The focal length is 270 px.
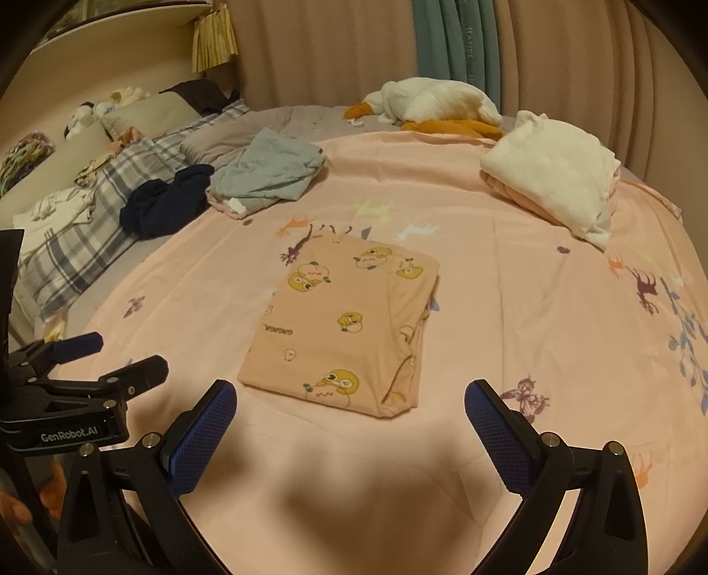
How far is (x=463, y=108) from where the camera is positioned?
0.560 meters

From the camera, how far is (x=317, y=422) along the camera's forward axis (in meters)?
0.226

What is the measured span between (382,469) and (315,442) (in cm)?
6.2

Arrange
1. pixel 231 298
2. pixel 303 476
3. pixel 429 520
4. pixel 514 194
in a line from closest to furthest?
pixel 429 520 < pixel 303 476 < pixel 231 298 < pixel 514 194

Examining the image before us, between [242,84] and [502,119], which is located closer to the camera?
[502,119]

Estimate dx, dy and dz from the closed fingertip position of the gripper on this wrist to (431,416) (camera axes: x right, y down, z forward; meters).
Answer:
(0.066, 0.061, 0.087)

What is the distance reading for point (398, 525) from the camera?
0.155 meters

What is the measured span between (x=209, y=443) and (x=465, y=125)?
773mm

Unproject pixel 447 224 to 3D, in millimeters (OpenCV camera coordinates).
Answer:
(158, -135, 427)

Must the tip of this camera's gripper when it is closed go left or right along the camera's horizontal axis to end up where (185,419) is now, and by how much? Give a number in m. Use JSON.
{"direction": "left", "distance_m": 0.059}

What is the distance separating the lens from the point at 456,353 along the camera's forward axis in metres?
0.258

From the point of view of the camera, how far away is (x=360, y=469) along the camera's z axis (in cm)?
19.1

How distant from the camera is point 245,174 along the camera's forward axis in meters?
0.583

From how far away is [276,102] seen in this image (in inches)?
46.08

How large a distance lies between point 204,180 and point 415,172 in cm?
51.8

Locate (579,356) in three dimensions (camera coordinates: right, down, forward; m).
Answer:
(0.252, 0.058, 0.224)

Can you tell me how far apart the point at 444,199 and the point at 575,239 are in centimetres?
27.0

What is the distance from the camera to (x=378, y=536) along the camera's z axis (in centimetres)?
14.9

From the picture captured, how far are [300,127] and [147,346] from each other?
103.2 cm

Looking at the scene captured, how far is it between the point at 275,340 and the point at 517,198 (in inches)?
19.81

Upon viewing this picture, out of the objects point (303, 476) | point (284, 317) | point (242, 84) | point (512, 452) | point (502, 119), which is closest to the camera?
point (512, 452)

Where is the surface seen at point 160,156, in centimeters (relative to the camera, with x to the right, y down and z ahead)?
(-68.6, -52.8, 68.1)

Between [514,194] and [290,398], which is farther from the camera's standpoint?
[514,194]

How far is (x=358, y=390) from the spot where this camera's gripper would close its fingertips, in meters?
0.105

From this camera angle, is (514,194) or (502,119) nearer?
(514,194)

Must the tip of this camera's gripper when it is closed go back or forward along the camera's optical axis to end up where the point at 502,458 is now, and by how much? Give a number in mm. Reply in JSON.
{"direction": "back", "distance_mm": 57}

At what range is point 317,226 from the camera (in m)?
0.470
